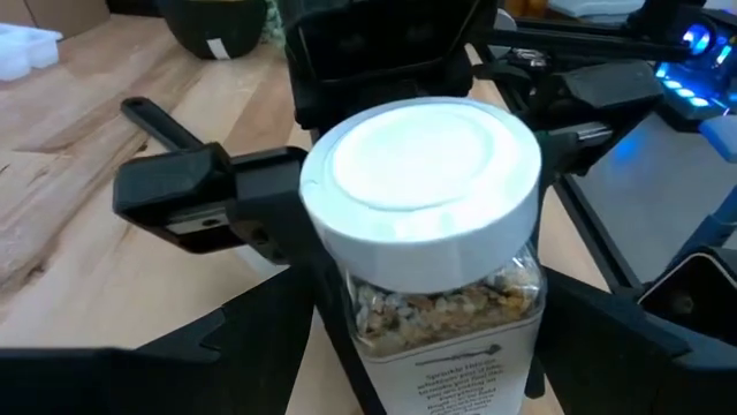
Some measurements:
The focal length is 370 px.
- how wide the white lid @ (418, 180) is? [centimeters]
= 4.0
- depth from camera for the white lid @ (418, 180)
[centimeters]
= 6.4
